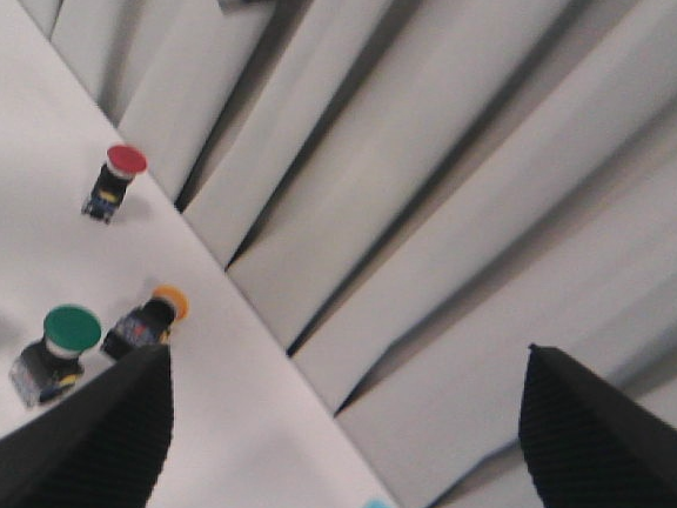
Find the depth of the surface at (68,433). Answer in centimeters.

8.0 cm

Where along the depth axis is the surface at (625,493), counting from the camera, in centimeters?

7.9 cm

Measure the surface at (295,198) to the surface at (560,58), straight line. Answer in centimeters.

28.9 cm

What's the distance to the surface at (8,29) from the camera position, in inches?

28.9 in

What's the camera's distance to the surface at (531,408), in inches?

4.4 in

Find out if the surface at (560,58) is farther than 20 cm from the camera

yes

